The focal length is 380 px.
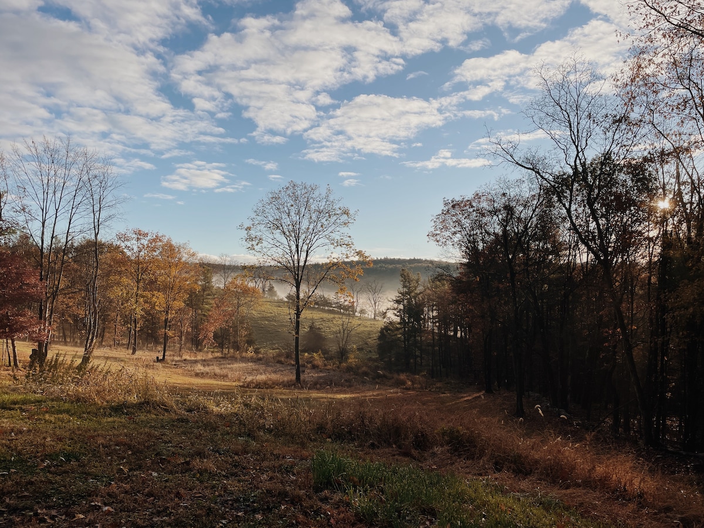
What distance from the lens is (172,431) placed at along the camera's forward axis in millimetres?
8250

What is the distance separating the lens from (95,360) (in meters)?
22.6

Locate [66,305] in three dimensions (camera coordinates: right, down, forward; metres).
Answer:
(-31.01, 4.55, 40.69)

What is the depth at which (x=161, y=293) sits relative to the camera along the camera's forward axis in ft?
114

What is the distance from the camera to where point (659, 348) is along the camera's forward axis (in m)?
15.7

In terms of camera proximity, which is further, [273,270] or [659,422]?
[273,270]

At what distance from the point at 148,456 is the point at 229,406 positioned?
4.28m

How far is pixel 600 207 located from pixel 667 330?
5691 mm

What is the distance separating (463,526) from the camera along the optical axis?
4598 millimetres

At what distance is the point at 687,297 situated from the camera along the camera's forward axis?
1093 cm

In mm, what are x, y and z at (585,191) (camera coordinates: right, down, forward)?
(10740, -3337, 17281)

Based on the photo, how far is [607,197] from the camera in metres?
16.1

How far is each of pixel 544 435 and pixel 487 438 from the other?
4.74m

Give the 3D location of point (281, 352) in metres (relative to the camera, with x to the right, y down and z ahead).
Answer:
(-9.04, 11.38, 48.38)

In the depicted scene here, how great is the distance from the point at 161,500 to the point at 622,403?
23.9 metres

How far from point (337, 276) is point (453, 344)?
92.7 feet

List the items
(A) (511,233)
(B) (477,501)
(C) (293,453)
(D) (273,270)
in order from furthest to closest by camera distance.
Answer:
(D) (273,270), (A) (511,233), (C) (293,453), (B) (477,501)

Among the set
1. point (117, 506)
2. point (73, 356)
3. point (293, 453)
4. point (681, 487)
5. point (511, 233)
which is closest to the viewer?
point (117, 506)

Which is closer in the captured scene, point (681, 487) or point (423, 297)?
point (681, 487)

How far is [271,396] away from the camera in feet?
54.7

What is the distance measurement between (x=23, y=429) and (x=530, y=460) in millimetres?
10090

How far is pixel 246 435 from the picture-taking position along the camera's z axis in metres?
8.66

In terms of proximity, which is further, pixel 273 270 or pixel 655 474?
pixel 273 270
